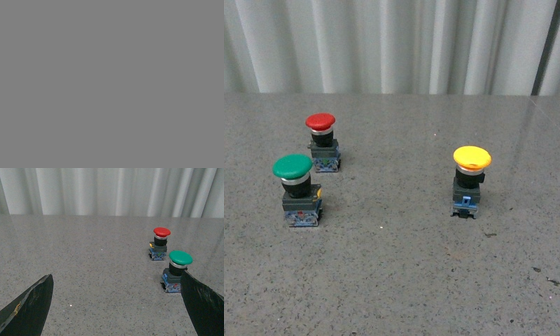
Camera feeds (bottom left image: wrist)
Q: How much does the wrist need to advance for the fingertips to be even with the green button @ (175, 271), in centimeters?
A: 13.9 cm
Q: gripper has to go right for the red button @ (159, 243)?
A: Yep
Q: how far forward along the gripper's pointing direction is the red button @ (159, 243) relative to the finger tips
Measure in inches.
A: 9.6 in
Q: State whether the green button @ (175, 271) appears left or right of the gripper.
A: Right
